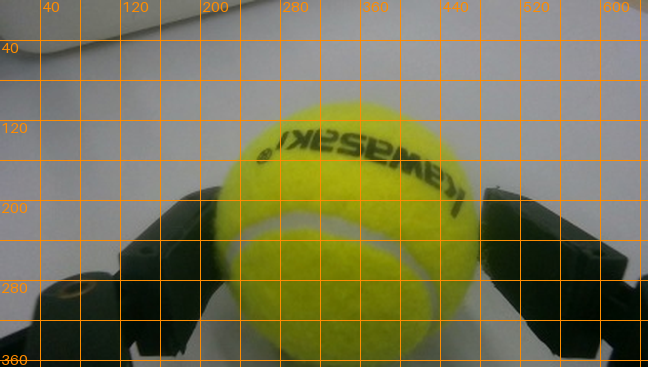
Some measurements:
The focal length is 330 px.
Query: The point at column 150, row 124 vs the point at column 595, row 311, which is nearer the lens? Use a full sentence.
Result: Between the point at column 150, row 124 and the point at column 595, row 311, the lens is nearest to the point at column 595, row 311.
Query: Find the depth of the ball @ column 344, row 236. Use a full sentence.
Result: The picture puts the ball @ column 344, row 236 at a depth of 2.4 inches.
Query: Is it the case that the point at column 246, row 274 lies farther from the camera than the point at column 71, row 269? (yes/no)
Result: no
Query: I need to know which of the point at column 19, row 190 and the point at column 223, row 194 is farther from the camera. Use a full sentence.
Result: Of the point at column 19, row 190 and the point at column 223, row 194, the one farther from the camera is the point at column 19, row 190.
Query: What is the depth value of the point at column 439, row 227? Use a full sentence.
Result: From where the picture was taken, the point at column 439, row 227 is about 2.5 inches away.
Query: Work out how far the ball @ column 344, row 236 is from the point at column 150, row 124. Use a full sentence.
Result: The vector from the ball @ column 344, row 236 to the point at column 150, row 124 has a length of 5.5 inches.
